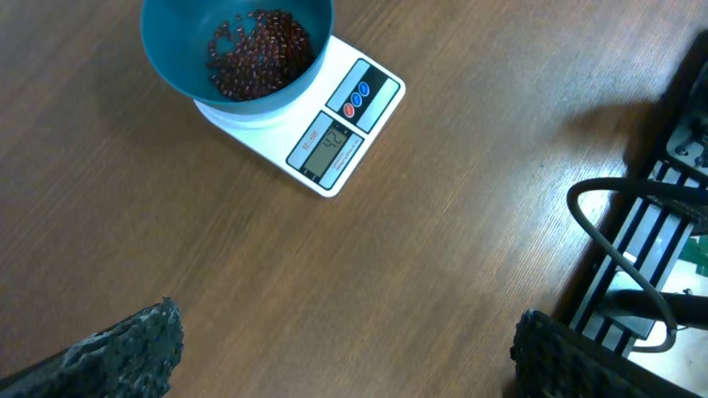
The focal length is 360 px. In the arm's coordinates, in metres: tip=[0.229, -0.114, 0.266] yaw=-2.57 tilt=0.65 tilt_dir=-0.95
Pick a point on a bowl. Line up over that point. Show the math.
Bowl: pixel (180, 22)
Going straight down, the gripper lands at: (363, 286)
Gap right in the image ≈ -0.178 m
Gap up in the image ≈ 0.251 m
Image right, in the arm's axes = (cos(yaw), sin(yaw)) = (cos(-2.57), sin(-2.57)) = (-0.841, -0.541)
Image up, in the arm's axes = (-sin(yaw), cos(yaw)) = (0.541, -0.841)
Move = gap right × image right + gap up × image up = -0.178 × (-0.841, -0.541) + 0.251 × (0.541, -0.841) = (0.285, -0.115) m
New position = tip + move = (0.229, -0.114) + (0.285, -0.115) = (0.514, -0.229) m
Distance to move = √(0.285² + (-0.115)²) = 0.307 m
Lined up already (within 0.02 m)? 0.307 ≥ 0.02, so no
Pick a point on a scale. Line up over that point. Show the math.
Scale: pixel (313, 136)
Going straight down, the gripper lands at: (363, 286)
Gap right in the image ≈ -0.053 m
Gap up in the image ≈ 0.153 m
Image right, in the arm's axes = (cos(yaw), sin(yaw)) = (cos(-2.57), sin(-2.57)) = (-0.841, -0.541)
Image up, in the arm's axes = (-sin(yaw), cos(yaw)) = (0.541, -0.841)
Move = gap right × image right + gap up × image up = -0.053 × (-0.841, -0.541) + 0.153 × (0.541, -0.841) = (0.127, -0.100) m
New position = tip + move = (0.229, -0.114) + (0.127, -0.100) = (0.356, -0.214) m
Distance to move = √(0.127² + (-0.100)²) = 0.162 m
Lined up already (within 0.02 m)? 0.162 ≥ 0.02, so no
